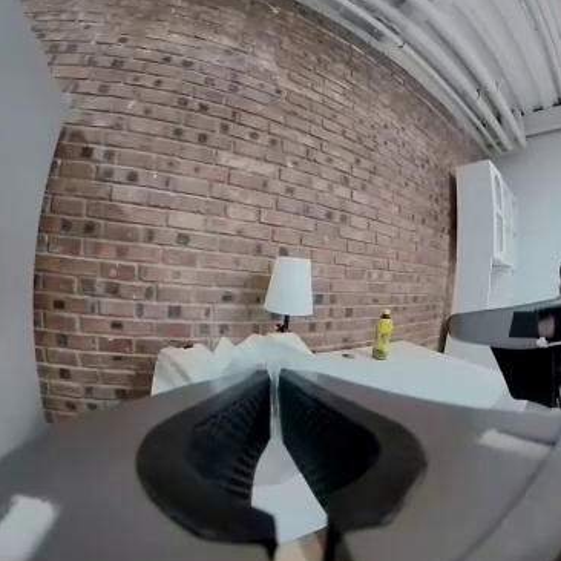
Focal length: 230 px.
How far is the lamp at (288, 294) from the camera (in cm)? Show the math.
Actual size ≈ 13.6 cm
Endpoints: (267, 294), (311, 294)
Size in the image = 311 − 267 = 44 px
Depth = focal length × actual size / size in the image = 230 × 13.6 / 44 = 71.1 cm
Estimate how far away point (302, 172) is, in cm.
89.3
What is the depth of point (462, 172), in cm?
136.6
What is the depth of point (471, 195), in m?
1.308
